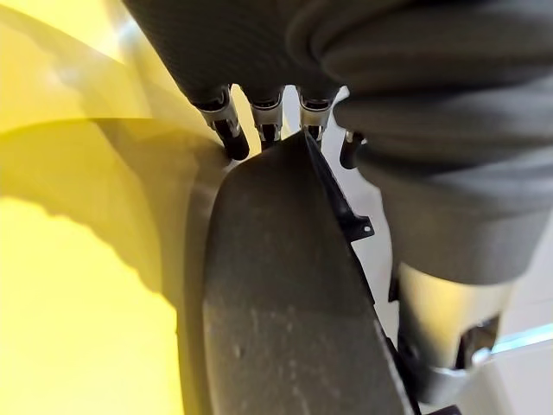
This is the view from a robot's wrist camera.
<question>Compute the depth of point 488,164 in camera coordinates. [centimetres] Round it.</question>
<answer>Its depth is about 5 cm.</answer>
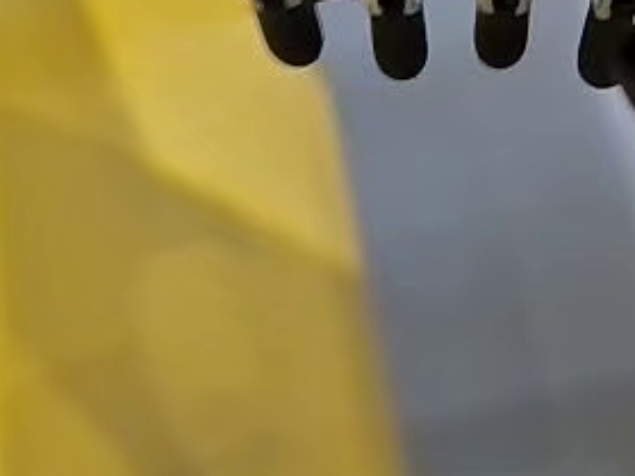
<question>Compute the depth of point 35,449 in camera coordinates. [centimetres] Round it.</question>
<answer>Its depth is about 15 cm.</answer>
